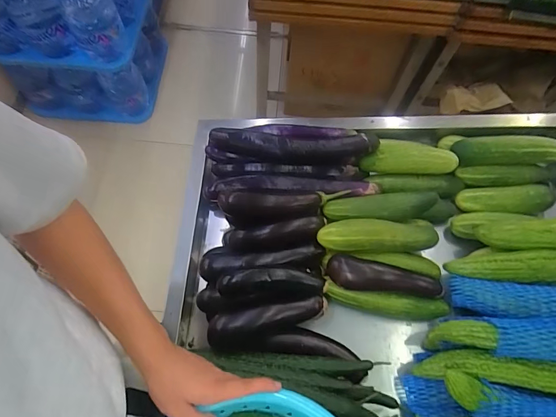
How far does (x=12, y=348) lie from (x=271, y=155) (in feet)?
1.907

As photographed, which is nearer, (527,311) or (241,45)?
(527,311)

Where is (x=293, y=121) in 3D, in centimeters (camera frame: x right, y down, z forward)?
(3.6, -20.3, 81.5)

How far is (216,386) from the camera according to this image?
16.23 inches

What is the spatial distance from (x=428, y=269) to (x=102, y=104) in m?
1.572

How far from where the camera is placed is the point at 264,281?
2.034 feet

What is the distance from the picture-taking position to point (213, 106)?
1669mm

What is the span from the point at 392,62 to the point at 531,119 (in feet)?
2.578

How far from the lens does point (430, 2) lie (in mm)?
1111

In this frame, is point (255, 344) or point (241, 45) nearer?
point (255, 344)

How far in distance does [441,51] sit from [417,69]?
11.6 centimetres

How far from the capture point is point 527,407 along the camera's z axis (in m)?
0.548

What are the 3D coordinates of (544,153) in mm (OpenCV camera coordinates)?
(533, -110, 709)

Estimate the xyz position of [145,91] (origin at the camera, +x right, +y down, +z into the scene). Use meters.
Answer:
(-0.614, -0.538, 1.611)

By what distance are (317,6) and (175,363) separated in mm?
1110

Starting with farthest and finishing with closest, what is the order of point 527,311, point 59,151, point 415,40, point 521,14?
1. point 415,40
2. point 521,14
3. point 527,311
4. point 59,151

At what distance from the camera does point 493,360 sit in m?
0.567

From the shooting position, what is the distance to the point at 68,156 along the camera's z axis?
0.358m

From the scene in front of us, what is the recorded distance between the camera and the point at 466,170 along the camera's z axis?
2.495ft

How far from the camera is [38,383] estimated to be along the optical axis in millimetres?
274

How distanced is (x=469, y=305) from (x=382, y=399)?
0.743 feet

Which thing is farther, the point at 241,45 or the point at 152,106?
the point at 241,45

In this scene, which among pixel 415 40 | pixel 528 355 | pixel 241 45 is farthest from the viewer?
pixel 241 45
